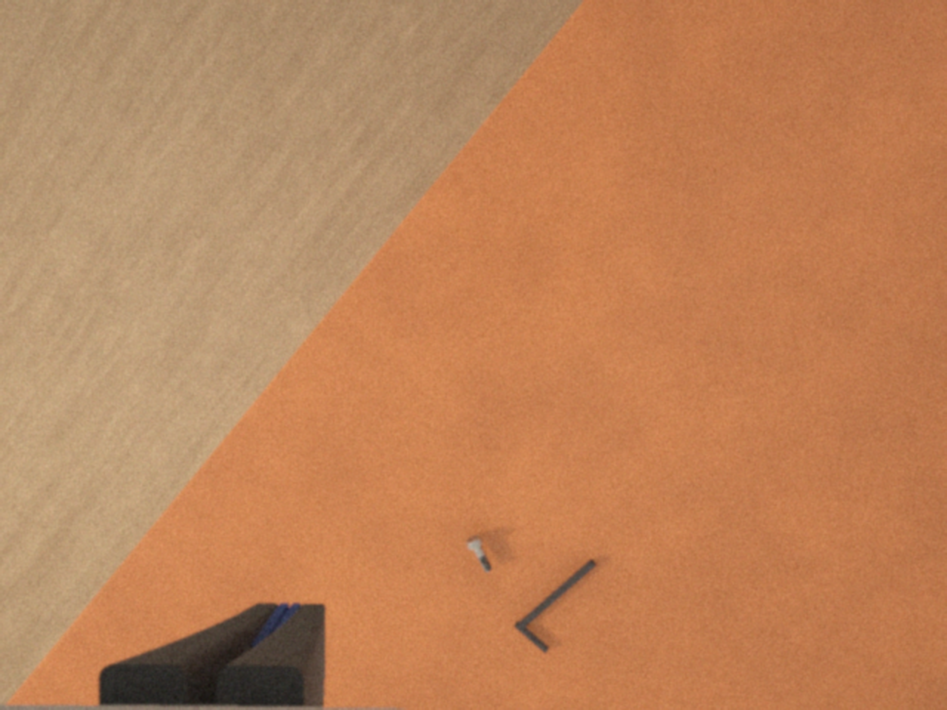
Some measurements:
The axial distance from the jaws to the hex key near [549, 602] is 23.8 cm.
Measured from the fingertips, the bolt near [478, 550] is 24.5 cm away.
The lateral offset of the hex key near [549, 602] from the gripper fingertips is 8.5 cm right.
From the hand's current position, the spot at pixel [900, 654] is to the right.
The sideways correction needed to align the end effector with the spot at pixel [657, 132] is 12.8 cm right.
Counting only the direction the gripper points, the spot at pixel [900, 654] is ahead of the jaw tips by 22.1 cm.
